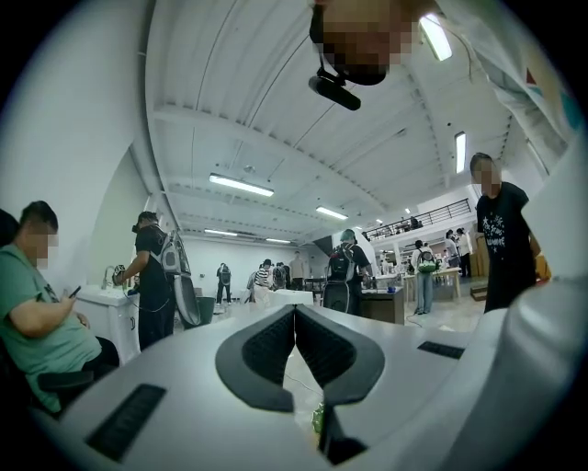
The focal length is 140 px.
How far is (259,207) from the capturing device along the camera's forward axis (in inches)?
142.43

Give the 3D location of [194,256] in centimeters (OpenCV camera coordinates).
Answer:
(-357.5, 68.0, 439.3)

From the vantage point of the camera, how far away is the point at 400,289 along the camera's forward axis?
139.8cm

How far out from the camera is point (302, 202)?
369.1cm

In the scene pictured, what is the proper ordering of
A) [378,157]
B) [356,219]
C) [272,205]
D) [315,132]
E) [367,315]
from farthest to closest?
1. [356,219]
2. [272,205]
3. [378,157]
4. [315,132]
5. [367,315]

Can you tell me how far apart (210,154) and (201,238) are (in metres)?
3.662

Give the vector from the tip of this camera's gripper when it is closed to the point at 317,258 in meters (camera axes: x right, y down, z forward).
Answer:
(0.999, 0.807, 5.581)

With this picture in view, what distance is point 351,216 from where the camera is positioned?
4.635m

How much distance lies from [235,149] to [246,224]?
3200mm

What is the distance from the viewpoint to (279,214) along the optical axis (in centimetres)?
405.0

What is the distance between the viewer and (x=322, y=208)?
3.364 m

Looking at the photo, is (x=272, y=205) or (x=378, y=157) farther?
(x=272, y=205)

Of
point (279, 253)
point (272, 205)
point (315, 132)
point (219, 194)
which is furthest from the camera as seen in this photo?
point (279, 253)

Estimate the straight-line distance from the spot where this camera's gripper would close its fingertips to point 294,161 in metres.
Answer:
2.288

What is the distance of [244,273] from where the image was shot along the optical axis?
5222mm

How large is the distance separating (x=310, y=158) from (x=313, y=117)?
0.717 metres

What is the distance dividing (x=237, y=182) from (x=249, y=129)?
2.943ft

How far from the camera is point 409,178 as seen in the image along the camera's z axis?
252.9 centimetres

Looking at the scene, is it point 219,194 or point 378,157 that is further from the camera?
point 219,194

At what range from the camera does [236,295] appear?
4.991m

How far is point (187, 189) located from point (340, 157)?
3236 mm

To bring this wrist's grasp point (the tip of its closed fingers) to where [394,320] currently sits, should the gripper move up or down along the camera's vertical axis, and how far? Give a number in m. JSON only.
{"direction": "down", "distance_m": 0.852}

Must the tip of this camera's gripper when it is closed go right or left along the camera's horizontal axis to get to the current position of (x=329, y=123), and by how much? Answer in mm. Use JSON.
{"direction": "right", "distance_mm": 482}

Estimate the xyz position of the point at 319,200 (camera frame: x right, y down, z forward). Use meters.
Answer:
(0.686, -0.984, 3.556)

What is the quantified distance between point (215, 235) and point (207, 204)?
1800 millimetres

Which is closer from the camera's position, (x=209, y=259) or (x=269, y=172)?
(x=269, y=172)

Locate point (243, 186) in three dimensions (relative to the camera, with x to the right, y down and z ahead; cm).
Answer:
(-88.4, -90.2, 228.9)
